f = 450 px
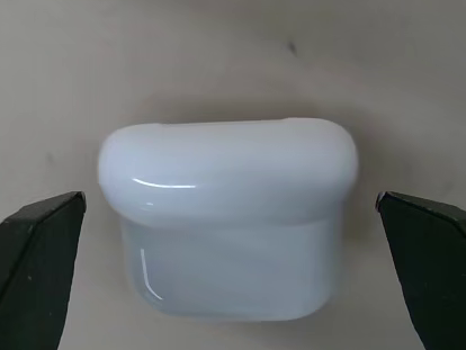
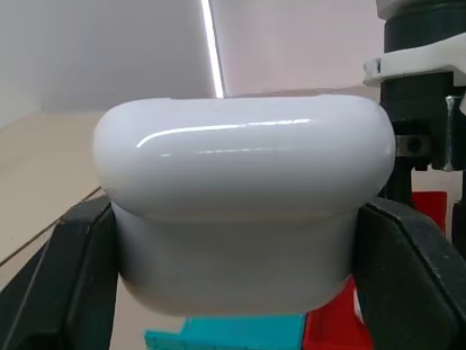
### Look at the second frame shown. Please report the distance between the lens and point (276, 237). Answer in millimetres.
87

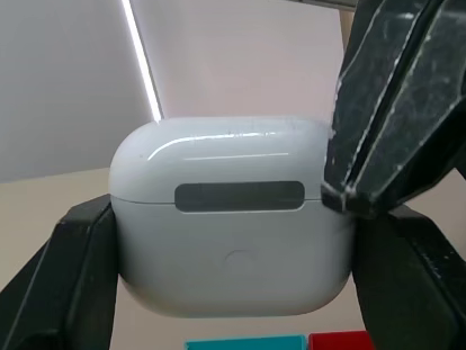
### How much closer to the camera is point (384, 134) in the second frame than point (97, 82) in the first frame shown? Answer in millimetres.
26

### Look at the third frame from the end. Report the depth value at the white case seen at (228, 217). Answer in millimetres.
87

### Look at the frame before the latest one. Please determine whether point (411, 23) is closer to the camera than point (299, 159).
no

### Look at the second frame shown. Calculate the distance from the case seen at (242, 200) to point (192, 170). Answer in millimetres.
10

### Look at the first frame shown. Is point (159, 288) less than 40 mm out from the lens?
no

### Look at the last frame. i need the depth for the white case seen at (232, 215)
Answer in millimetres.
84

